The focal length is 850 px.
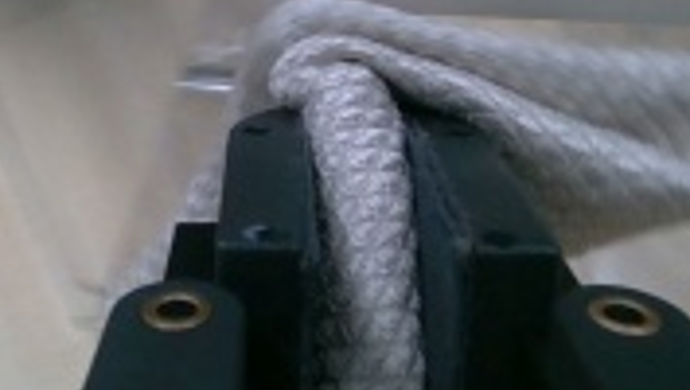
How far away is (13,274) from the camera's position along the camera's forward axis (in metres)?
0.18

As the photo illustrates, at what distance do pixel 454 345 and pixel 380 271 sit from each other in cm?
1.3

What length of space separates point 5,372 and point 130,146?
0.214 feet

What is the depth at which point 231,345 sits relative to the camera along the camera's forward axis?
67 mm

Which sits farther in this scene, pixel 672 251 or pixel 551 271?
pixel 672 251

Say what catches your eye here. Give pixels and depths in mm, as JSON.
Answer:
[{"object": "pale woven cloth", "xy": [571, 115], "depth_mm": 108}]

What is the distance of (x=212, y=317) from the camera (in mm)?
70

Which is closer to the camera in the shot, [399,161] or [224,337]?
[224,337]

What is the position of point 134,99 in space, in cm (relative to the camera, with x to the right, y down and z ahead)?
(-5.7, -2.6, 22.2)

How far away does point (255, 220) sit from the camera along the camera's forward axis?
0.257ft

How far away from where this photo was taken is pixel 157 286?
0.07 metres

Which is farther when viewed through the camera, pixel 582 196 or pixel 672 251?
pixel 672 251

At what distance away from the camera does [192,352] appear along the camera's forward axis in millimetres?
66

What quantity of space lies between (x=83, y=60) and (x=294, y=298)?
178mm

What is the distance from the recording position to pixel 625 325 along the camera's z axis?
0.242 feet

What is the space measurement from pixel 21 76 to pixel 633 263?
0.538ft

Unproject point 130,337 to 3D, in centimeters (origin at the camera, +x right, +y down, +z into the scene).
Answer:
(-1.7, 1.1, 6.7)

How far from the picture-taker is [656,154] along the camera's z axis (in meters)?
0.10
